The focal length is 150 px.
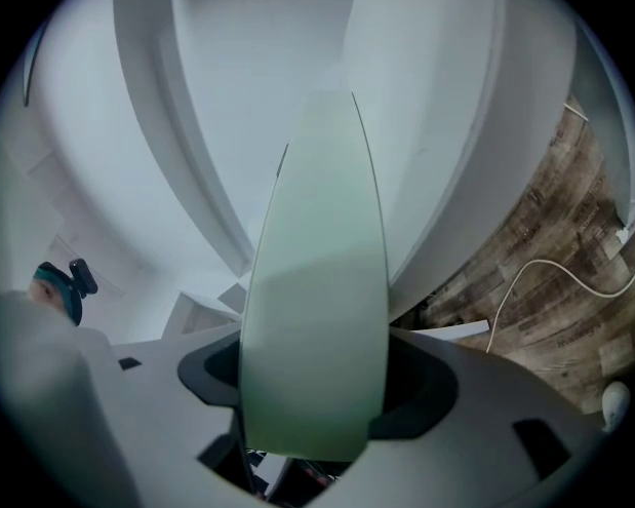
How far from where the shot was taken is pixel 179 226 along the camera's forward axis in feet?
2.486

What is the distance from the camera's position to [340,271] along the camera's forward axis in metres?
0.082

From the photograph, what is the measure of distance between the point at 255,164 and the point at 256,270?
68.2 cm

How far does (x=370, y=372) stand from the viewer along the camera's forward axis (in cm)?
6.5

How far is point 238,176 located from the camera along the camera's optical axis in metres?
0.639

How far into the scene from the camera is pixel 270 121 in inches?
17.36

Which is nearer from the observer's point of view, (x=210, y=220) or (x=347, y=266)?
(x=347, y=266)

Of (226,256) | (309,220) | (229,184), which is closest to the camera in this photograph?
(309,220)

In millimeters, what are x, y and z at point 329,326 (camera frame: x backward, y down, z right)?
(-73, 36, 6)

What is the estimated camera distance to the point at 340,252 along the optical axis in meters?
0.085

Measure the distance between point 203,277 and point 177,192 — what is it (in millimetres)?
852

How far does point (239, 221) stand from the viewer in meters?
0.883

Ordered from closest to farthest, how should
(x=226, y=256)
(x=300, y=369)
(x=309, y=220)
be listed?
(x=300, y=369), (x=309, y=220), (x=226, y=256)

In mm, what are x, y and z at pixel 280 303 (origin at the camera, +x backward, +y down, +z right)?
(-77, 26, -19)

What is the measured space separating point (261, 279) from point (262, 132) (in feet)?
2.104

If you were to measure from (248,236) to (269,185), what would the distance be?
0.461 meters

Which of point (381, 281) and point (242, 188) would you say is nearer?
point (381, 281)

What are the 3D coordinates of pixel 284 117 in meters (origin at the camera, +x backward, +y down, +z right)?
(-0.426, -0.476, -0.115)

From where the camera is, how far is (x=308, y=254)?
0.085 metres

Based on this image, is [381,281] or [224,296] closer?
[381,281]

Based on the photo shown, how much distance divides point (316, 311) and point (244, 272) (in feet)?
4.052

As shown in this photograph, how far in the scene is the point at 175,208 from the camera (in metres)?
0.641

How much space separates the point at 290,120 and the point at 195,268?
1381mm
